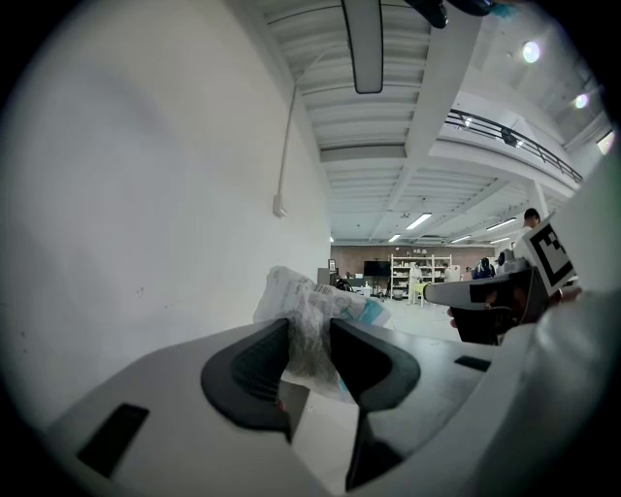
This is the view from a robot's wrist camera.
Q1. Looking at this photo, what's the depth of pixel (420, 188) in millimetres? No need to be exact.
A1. 2174 mm

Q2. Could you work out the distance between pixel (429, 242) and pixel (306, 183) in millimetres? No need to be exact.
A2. 4914 mm

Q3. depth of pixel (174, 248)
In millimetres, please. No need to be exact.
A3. 258 mm

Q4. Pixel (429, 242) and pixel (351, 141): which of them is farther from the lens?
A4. pixel (429, 242)

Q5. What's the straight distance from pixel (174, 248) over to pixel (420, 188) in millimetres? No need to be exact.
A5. 3208 mm

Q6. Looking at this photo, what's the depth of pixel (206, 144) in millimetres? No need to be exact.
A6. 301 mm

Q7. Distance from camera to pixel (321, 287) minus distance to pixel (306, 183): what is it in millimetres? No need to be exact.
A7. -1019 mm

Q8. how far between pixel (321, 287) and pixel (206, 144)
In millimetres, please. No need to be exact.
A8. 467 mm

